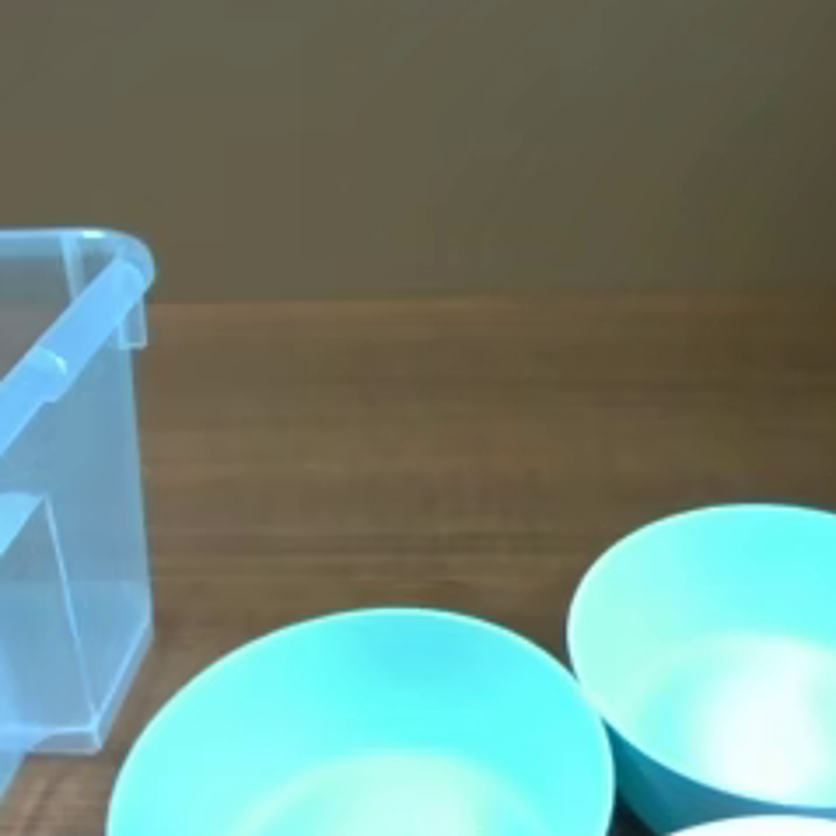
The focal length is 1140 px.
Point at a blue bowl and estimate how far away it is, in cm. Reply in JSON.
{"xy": [362, 799], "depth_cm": 31.7}
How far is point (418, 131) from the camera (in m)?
0.600
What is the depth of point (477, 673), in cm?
31.5
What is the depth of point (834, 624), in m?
0.366
